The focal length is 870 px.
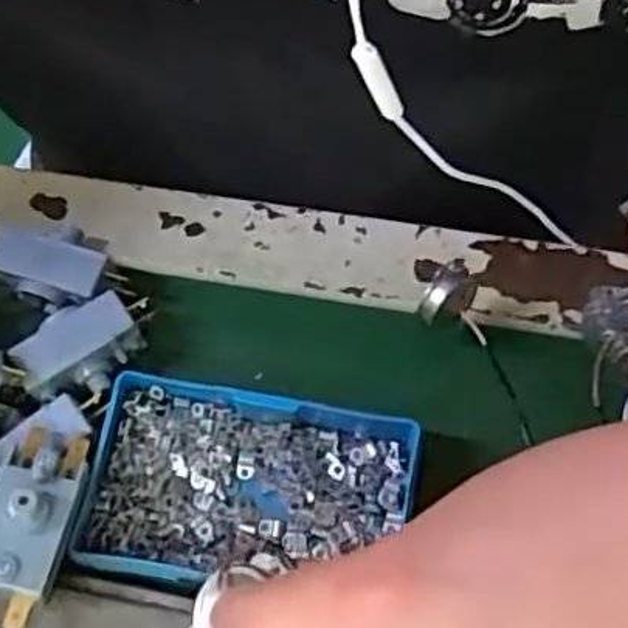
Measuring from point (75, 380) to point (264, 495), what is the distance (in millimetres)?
85

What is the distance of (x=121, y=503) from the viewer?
32.0 cm

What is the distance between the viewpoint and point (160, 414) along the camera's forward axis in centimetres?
33.4

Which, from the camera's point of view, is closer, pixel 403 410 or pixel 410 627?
pixel 410 627

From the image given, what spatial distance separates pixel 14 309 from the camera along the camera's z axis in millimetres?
366

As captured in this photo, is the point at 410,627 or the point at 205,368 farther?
the point at 205,368

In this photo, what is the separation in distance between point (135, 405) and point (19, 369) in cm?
4.6

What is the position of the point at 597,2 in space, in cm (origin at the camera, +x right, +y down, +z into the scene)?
(8.5, -9.4, 26.2)

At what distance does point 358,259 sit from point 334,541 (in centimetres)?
11.5

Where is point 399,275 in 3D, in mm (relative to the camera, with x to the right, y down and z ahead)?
(35, -16, 364)

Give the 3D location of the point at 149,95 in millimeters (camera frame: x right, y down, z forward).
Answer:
(-70, -94, 367)

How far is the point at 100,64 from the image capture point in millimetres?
357

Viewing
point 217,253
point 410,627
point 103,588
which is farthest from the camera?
point 217,253

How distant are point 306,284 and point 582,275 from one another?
114mm

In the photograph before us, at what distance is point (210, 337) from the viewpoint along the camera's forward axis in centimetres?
36.3

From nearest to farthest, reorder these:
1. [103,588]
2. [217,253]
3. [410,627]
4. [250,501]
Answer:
1. [410,627]
2. [103,588]
3. [250,501]
4. [217,253]

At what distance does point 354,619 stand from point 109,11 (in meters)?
0.262

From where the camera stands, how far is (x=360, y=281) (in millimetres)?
363

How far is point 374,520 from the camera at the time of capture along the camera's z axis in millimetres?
322

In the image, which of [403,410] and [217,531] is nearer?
[217,531]

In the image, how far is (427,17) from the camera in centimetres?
28.3

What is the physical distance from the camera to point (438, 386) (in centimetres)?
36.3

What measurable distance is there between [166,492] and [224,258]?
10.1 cm
